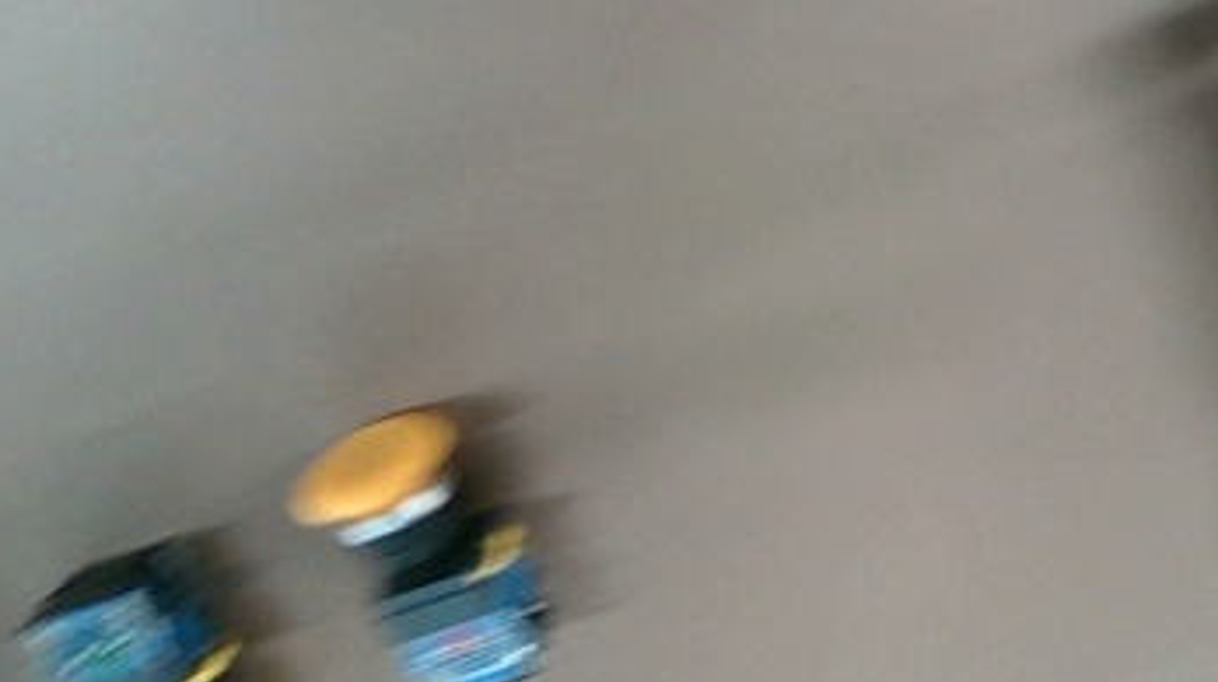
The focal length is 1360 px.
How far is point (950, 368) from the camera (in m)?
0.369
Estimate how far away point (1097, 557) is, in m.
0.391
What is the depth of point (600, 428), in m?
0.379
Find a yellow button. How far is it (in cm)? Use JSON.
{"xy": [390, 459], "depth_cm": 35.9}
